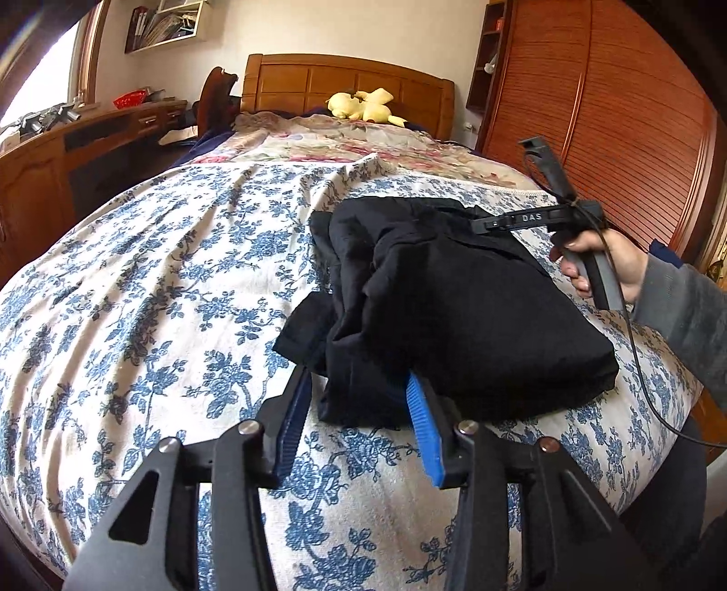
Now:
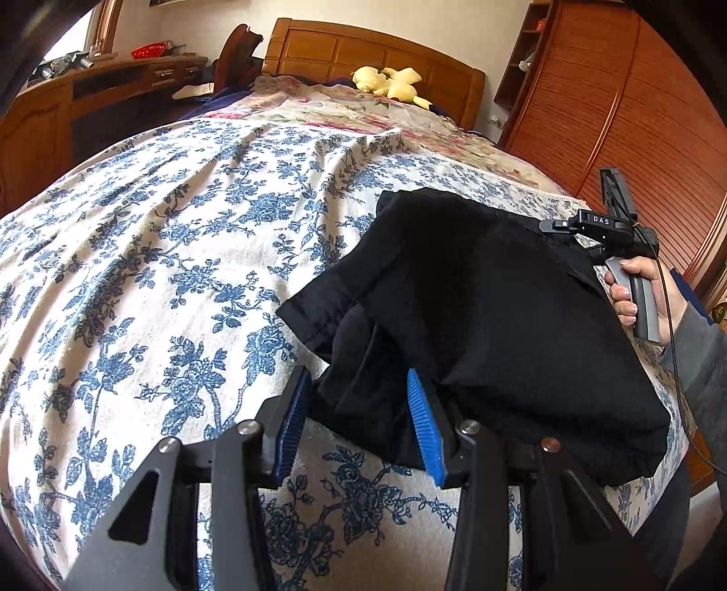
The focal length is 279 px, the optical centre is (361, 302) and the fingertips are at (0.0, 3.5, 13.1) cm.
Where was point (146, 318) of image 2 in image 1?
[182, 339]
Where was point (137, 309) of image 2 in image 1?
[173, 334]
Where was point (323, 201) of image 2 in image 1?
[311, 234]
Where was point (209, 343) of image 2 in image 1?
[236, 352]
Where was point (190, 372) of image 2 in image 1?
[223, 374]
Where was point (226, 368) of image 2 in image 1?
[251, 368]
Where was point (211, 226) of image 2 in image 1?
[222, 264]
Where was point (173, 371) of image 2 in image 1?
[210, 375]
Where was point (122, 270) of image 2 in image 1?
[154, 305]
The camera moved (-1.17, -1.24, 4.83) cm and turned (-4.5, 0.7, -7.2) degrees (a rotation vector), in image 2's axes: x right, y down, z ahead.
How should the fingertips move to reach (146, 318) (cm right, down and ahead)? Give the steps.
Same point in image 1: (182, 339)
Lens distortion: too large to triangulate
Depth by eye ≈ 13.0 cm
Right of the camera ≈ -12.8 cm
Down from the camera ≈ 0.9 cm
Offset = (right, down, depth) − fingertips = (-12.8, 0.9, 13.0) − (0.0, 3.5, 13.1) = (-12.8, -2.6, -0.1) cm
Is that point where the fingertips would close? no
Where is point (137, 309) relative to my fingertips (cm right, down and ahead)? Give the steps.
Same point in image 1: (173, 334)
Lens distortion: too large to triangulate
Depth by eye ≈ 13.0 cm
Right of the camera ≈ -13.7 cm
Down from the camera ≈ 0.4 cm
Offset = (right, down, depth) − fingertips = (-13.7, 0.4, 13.0) − (0.0, 3.5, 13.1) = (-13.7, -3.1, -0.1) cm
Is that point where the fingertips would close? no
